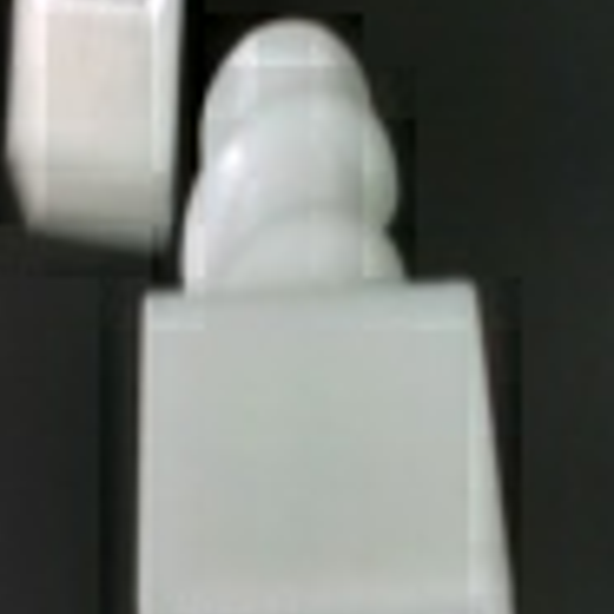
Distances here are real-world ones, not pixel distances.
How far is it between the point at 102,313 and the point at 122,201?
0.023 meters

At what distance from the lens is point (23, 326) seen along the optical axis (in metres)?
0.212

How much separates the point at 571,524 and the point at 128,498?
0.094m

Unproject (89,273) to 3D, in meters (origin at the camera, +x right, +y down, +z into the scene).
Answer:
(-0.045, -0.004, 0.216)

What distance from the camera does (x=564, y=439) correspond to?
0.227 m

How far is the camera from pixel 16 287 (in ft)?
0.700

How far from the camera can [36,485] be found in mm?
208

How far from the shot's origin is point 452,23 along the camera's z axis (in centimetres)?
23.7

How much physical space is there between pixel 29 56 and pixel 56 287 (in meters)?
0.032

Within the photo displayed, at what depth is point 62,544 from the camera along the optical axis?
208 millimetres

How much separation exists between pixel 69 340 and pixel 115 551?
0.087 ft

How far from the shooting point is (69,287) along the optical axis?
21.5 centimetres

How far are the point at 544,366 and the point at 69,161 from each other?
0.104m

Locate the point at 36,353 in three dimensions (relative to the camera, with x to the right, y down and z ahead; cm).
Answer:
(-5.6, 0.5, 21.2)

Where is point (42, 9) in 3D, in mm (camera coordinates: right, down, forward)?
(-49, -31, 194)

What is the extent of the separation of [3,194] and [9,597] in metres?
0.047

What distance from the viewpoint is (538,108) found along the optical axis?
9.34 inches

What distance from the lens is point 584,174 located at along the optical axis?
0.236m
